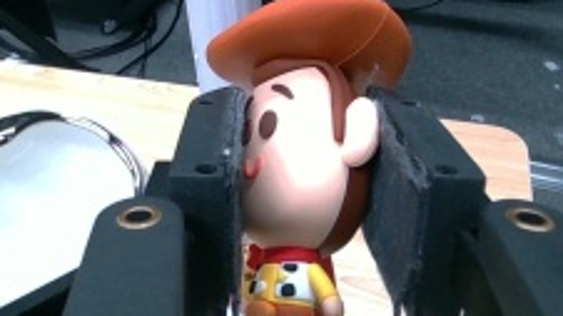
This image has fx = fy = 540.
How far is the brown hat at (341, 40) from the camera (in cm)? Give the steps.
Actual size: about 3.2 cm
Edges: (223, 34), (410, 45)
Apparent size = sqrt((410 - 223)^2 + (45 - 34)^2) = 187 px
Depth = focal length * actual size / apparent size = 540 * 3.2 / 187 = 9.2 cm
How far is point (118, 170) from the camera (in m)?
0.33
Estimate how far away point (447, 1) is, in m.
1.85
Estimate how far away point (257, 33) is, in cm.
9.1
